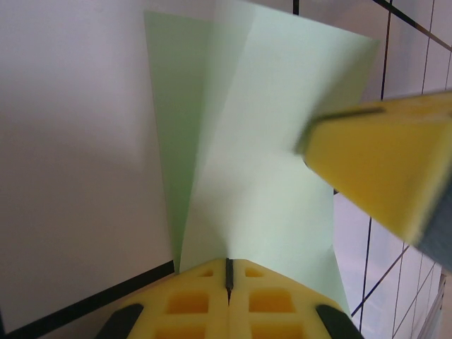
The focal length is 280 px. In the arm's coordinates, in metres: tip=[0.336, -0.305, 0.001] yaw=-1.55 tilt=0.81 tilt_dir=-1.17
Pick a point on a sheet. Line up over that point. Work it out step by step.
Sheet: pixel (268, 155)
Where the gripper would land: (223, 269)
Offset right in the image ≈ 0.023 m
Offset up in the image ≈ 0.038 m
Image right, in the arm's axes = (cos(yaw), sin(yaw)) = (cos(-1.55), sin(-1.55)) = (0.021, -1.000)
Image up, in the arm's axes = (-sin(yaw), cos(yaw)) = (1.000, 0.021)
Move = offset right * image right + offset up * image up = 0.023 * (0.021, -1.000) + 0.038 * (1.000, 0.021) = (0.038, -0.022) m
New position = tip + move = (0.336, -0.305) + (0.038, -0.022) = (0.374, -0.327) m
Distance to move = sqrt(0.038^2 + (-0.022)^2) = 0.044 m
Lined up to begin with (within 0.02 m)? 0.044 >= 0.02, so no
